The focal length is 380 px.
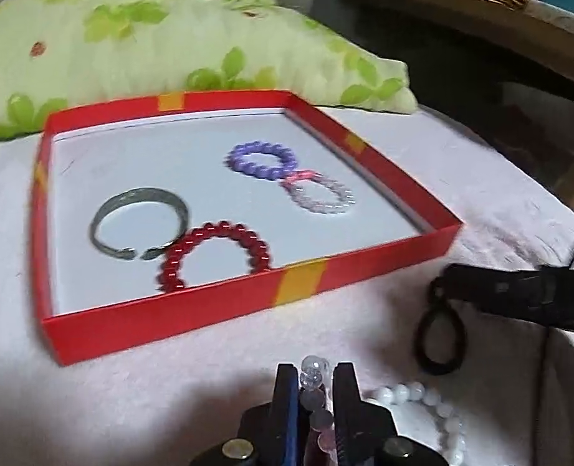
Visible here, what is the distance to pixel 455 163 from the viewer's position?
0.458m

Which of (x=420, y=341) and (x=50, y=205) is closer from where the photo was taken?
(x=420, y=341)

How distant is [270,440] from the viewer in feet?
0.252

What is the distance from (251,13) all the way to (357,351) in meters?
0.434

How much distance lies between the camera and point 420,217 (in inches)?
11.43

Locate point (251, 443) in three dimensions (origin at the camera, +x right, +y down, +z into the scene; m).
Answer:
(-0.008, 0.046, 0.075)

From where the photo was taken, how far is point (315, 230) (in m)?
0.259

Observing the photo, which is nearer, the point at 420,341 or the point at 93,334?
the point at 93,334

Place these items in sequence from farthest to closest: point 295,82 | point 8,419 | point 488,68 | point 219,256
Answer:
point 488,68, point 295,82, point 219,256, point 8,419

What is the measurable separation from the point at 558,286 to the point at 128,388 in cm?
18.7

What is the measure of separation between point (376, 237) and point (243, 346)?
134 millimetres

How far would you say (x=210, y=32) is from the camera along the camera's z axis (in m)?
0.399

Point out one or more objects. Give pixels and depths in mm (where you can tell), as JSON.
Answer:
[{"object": "pale lilac beaded bracelet", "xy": [320, 194]}, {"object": "green flower-print pillow", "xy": [110, 35], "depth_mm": 349}, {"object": "white beaded bracelet", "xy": [434, 420]}, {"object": "dark red beaded bracelet", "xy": [213, 255]}, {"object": "purple beaded bracelet", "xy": [260, 158]}, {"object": "grey open metal bangle", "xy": [139, 222]}]

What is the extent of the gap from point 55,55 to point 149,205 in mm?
242

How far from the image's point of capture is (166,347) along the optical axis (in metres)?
0.169

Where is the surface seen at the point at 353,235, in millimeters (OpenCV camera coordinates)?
(46, 1, 263)

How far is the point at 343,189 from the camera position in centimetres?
30.3

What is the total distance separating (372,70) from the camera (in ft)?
1.698
